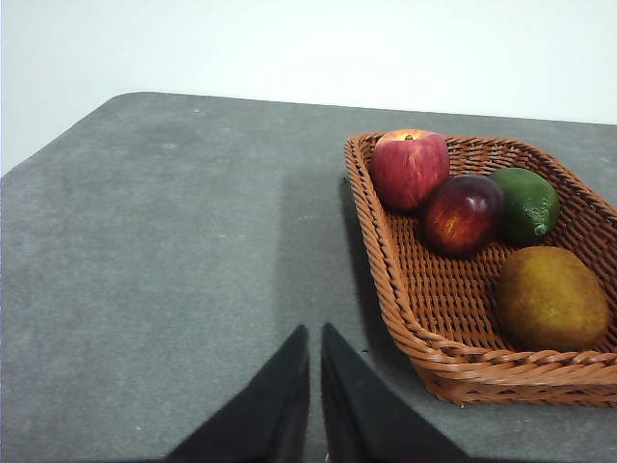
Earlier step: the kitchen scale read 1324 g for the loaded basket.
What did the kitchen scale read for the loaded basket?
1324 g
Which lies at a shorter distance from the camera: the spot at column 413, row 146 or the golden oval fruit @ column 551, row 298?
the golden oval fruit @ column 551, row 298
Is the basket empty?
No, it holds fruit.
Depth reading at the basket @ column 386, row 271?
about 24.5 cm
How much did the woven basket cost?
Can't tell from the photo.
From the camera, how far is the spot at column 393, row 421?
about 7.5 cm
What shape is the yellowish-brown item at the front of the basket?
It is roughly round.
